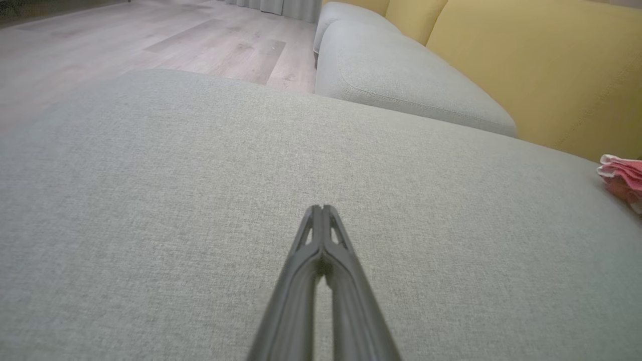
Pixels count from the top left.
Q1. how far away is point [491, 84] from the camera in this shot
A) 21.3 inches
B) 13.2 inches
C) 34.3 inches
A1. C

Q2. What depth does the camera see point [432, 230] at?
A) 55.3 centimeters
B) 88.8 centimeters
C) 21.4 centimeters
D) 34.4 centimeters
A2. C

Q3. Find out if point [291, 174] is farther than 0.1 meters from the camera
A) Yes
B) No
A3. A

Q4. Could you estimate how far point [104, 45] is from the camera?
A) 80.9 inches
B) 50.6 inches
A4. B

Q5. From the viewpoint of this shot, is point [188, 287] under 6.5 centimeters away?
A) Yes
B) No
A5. B

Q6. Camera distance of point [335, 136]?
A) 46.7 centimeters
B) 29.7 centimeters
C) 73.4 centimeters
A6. B

